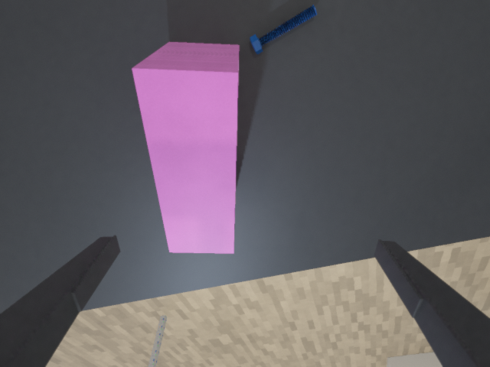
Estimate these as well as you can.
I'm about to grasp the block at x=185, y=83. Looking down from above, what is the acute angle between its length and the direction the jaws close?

88°

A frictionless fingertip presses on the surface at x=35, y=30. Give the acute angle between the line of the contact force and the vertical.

0°

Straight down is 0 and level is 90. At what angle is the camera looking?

37°

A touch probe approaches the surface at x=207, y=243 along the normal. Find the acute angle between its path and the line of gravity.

0°

